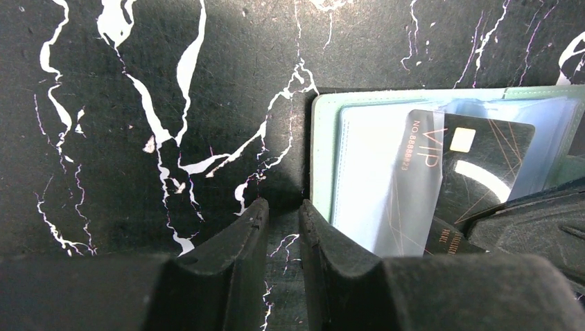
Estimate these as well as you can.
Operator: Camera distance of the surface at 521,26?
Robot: 14.4 centimetres
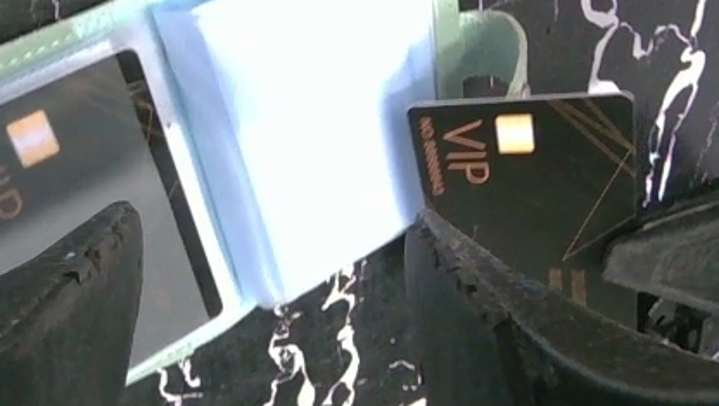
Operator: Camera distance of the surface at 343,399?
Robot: 27.6 centimetres
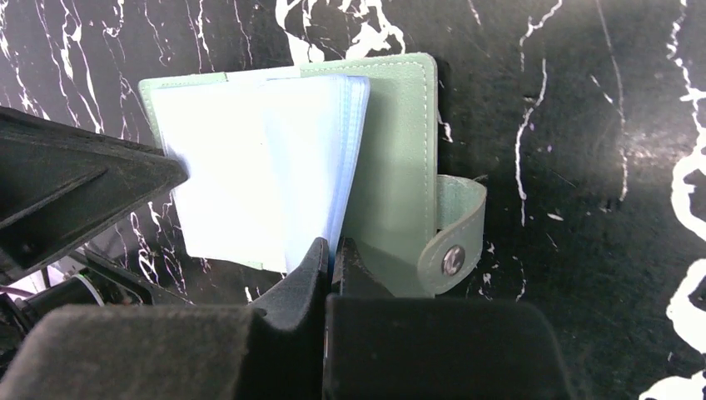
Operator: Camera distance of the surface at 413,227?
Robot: 13.9 centimetres
